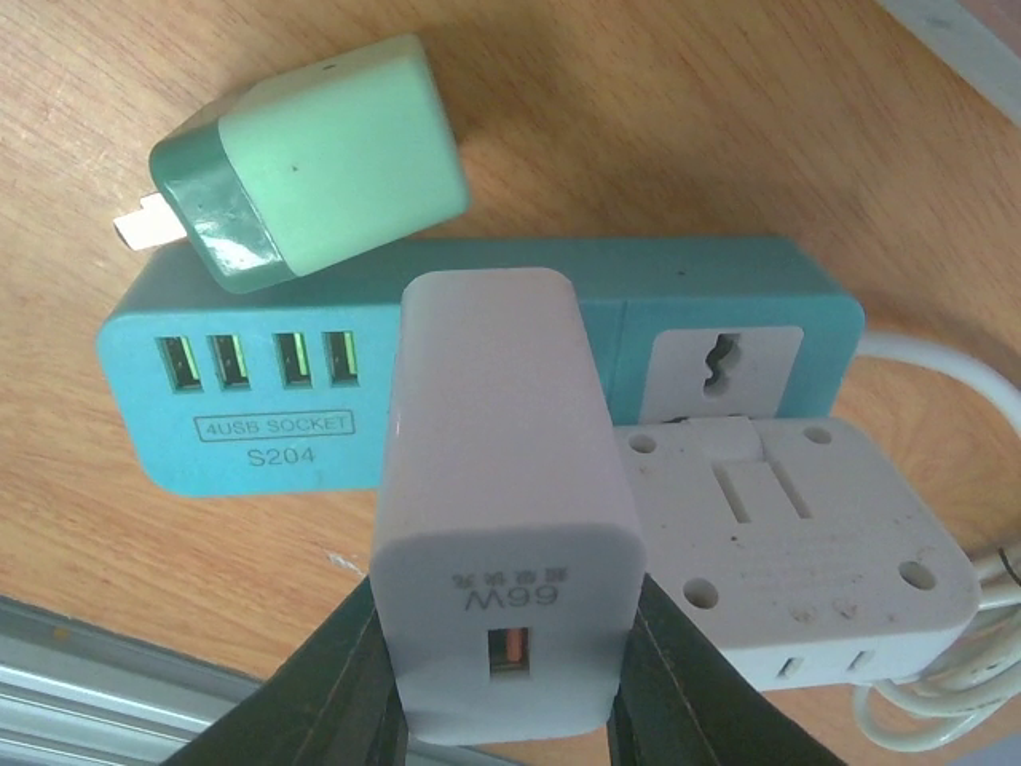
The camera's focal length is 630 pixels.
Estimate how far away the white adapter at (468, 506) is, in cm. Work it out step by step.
Physical span ≈ 2.6 cm
Edge pixels: (376, 512), (633, 498)
Span in pixels = sqrt((633 - 376)^2 + (512 - 498)^2) = 257 px
Distance from the camera = focal length * physical span / span in pixels = 630 * 2.6 / 257 = 6.4 cm
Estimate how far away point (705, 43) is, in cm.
12.7
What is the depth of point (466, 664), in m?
0.07
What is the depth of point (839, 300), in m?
0.13
